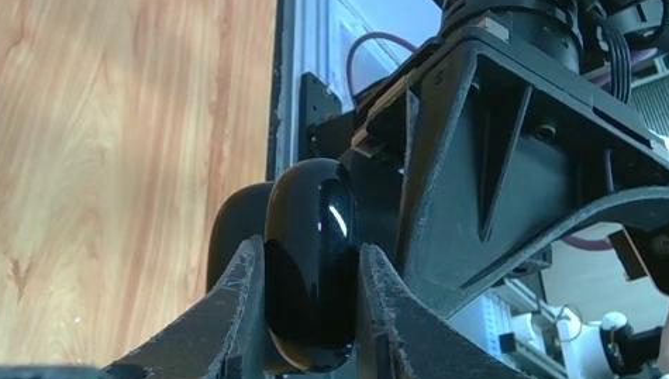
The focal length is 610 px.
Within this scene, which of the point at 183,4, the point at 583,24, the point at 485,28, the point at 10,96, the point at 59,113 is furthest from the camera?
the point at 183,4

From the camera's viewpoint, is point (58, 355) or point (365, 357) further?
point (58, 355)

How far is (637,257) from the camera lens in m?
0.259

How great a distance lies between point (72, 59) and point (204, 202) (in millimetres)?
149

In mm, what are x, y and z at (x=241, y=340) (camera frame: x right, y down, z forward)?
(-14, 22, 88)

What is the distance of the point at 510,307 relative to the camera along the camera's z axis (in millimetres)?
1047

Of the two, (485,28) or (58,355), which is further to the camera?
(58,355)

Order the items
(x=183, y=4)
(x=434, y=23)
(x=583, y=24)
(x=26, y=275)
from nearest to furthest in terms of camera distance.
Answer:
(x=583, y=24)
(x=26, y=275)
(x=183, y=4)
(x=434, y=23)

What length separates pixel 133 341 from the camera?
1.308 feet

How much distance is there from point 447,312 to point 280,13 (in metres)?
0.631

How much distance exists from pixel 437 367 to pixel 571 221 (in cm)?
11.8

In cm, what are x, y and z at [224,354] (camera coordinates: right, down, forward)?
(-1.5, 2.2, 8.2)

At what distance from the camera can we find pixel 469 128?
178 millimetres

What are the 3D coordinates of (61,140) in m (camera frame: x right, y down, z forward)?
(-0.182, -0.033, 0.400)

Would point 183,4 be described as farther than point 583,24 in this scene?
Yes

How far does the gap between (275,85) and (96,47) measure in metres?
0.236

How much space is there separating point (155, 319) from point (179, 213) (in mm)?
88

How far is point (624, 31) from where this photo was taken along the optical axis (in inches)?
11.06

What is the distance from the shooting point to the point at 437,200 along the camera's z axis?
16.3 cm

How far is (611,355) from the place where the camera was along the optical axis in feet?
3.577

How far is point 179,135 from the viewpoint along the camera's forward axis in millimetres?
498

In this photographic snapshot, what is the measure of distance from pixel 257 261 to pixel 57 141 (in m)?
0.322

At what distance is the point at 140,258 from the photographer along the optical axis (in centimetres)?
42.4
